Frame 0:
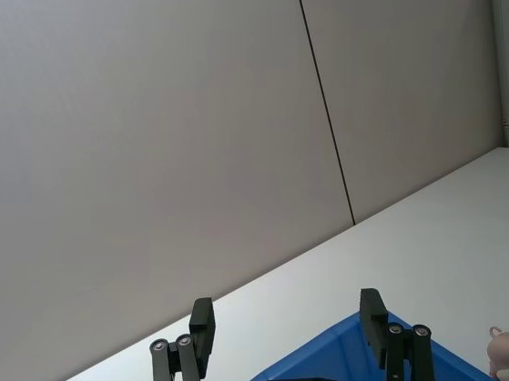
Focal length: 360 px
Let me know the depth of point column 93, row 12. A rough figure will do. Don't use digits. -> Forty-four centimetres
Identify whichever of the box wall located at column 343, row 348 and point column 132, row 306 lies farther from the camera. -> Point column 132, row 306
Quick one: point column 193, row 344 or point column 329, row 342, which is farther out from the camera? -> Point column 329, row 342
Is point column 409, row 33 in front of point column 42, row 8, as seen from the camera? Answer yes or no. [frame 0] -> No
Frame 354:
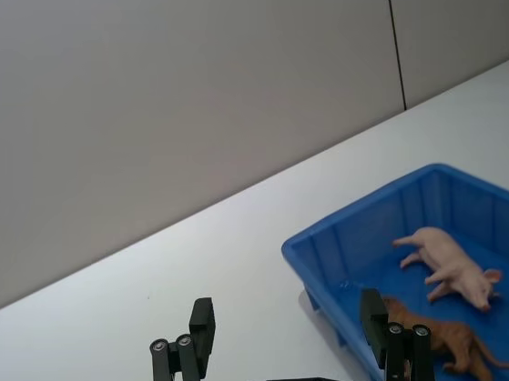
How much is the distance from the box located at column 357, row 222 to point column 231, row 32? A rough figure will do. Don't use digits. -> Thirty-two centimetres
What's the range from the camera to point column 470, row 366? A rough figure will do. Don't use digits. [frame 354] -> Twenty-three centimetres
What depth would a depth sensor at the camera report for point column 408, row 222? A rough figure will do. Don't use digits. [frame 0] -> Sixty centimetres
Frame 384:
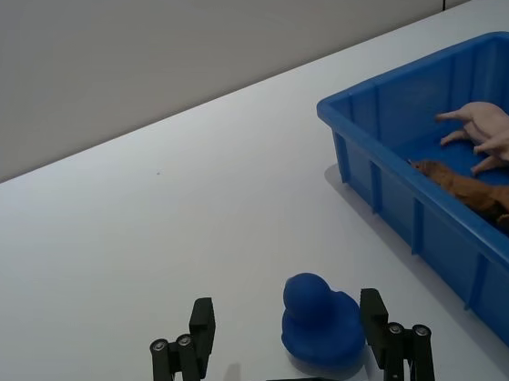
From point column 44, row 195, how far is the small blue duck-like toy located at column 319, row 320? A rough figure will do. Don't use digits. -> Thirty-six centimetres
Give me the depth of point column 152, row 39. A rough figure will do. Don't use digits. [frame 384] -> Forty-five centimetres
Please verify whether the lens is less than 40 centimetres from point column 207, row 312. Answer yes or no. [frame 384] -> Yes
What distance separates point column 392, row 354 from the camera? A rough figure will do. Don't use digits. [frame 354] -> Fifteen centimetres
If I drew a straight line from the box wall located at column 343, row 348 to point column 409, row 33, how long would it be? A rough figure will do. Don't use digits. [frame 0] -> Fifty-seven centimetres
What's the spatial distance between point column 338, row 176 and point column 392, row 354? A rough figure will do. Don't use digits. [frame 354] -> Thirty-eight centimetres
